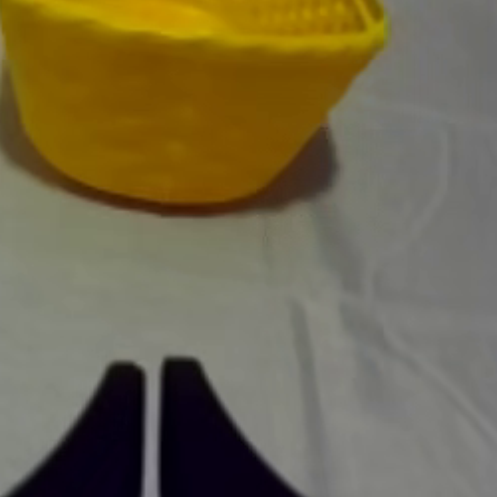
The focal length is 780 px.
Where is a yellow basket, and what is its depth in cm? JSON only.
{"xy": [171, 88], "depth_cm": 30.8}
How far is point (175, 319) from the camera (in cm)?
33.2
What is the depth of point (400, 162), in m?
0.443
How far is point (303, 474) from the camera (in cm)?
29.3
